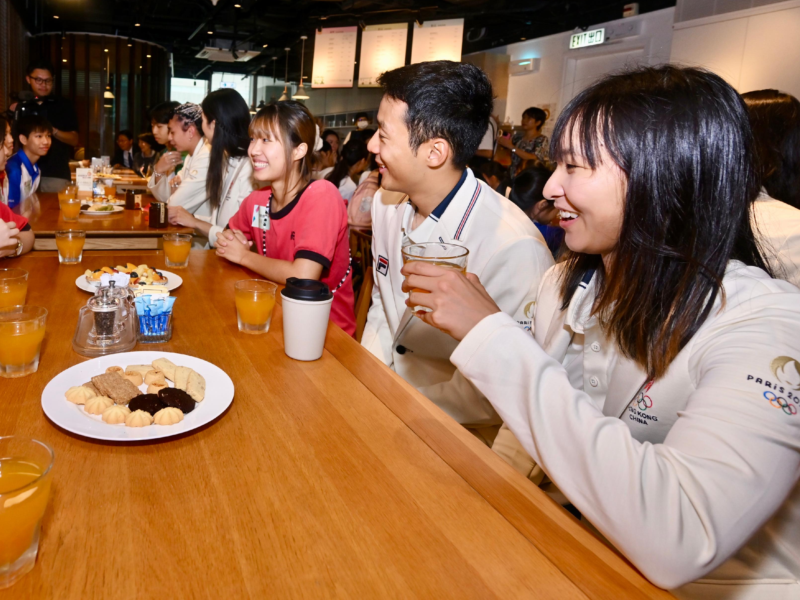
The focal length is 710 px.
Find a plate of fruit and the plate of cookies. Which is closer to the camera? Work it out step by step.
Plate of fruit: pixel (133, 274), depth ≈ 156.8 cm
Plate of cookies: pixel (137, 395), depth ≈ 99.6 cm
Comparison: 99.6 < 156.8
Answer: plate of cookies
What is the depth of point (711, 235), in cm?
93.7
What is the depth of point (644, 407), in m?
0.996
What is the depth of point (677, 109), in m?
0.942
